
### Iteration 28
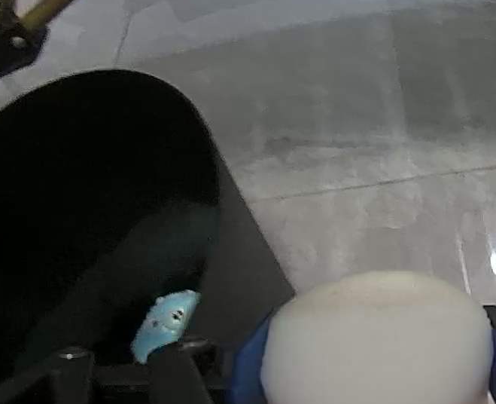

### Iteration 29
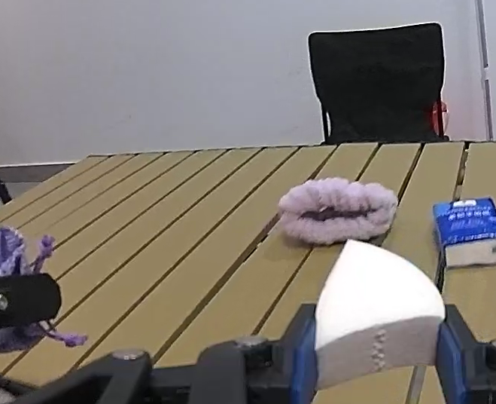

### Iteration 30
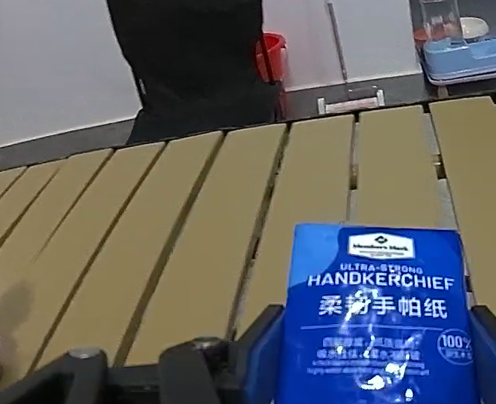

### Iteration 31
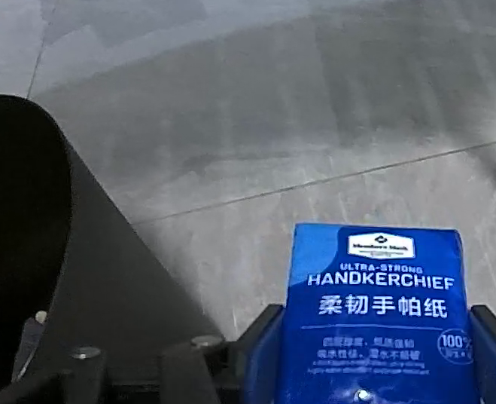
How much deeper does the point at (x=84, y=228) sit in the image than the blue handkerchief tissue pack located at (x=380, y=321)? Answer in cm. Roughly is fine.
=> 11
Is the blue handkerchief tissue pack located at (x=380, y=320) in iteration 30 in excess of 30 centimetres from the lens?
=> No
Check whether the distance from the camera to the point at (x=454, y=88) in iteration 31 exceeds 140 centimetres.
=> No
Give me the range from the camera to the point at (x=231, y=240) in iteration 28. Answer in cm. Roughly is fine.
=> 23
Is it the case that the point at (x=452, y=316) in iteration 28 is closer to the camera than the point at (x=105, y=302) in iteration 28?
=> Yes
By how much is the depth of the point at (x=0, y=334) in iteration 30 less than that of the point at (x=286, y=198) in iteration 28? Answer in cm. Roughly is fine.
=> 23
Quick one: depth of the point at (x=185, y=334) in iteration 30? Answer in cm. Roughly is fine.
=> 29
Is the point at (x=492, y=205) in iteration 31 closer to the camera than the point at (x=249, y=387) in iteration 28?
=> No
